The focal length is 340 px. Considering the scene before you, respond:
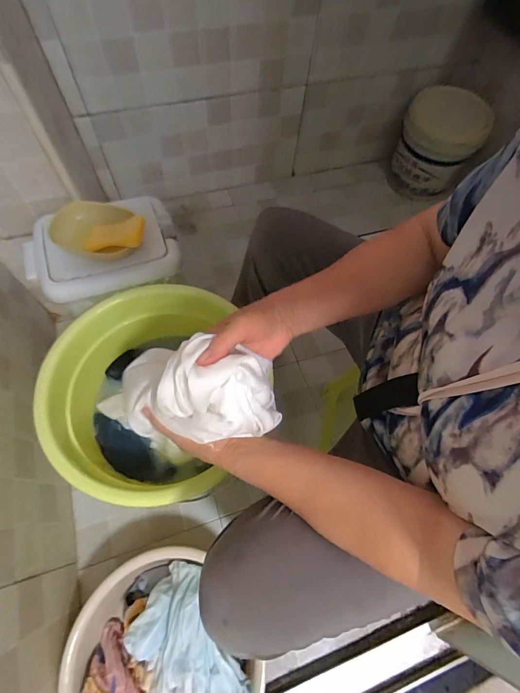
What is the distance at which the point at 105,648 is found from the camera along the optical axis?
1.922 ft

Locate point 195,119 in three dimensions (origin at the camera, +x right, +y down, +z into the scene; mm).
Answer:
(-180, -634, 949)

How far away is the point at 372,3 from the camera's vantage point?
2.680 ft

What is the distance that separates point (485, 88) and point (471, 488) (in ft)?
4.216

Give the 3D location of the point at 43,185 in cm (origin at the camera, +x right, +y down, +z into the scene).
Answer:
(-38.7, -28.7, 60.6)

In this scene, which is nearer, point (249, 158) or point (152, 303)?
point (152, 303)

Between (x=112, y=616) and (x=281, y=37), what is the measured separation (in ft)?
4.311

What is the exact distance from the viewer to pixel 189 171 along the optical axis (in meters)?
1.079

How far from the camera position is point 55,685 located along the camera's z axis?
1.729 ft

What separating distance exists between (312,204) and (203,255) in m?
0.427

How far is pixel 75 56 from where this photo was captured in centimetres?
75.6

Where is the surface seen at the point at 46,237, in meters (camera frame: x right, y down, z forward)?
(-0.368, -0.187, 0.585)

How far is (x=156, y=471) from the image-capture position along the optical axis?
61.1 centimetres

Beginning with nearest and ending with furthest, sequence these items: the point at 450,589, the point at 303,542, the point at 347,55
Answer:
the point at 450,589, the point at 303,542, the point at 347,55

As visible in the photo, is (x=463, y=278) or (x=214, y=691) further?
(x=214, y=691)

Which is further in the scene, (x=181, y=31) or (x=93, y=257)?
(x=181, y=31)

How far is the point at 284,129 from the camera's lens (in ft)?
3.484

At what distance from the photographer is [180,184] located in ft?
3.619

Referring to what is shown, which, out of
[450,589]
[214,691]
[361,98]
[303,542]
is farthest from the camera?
[361,98]

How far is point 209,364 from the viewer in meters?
0.309

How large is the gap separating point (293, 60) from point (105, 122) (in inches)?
20.31

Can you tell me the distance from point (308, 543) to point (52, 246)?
1.968 feet

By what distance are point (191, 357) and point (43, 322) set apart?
2.276 ft
